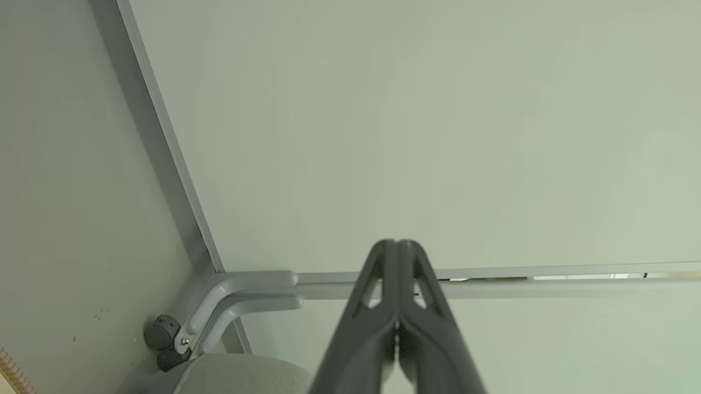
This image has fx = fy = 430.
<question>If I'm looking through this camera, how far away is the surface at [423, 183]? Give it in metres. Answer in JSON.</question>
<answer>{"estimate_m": 0.778}</answer>
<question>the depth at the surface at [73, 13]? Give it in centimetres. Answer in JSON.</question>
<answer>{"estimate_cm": 68.3}</answer>
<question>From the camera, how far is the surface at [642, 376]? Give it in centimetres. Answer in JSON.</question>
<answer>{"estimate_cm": 95.2}</answer>
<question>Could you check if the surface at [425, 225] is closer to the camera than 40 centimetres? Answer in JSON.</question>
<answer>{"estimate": false}</answer>
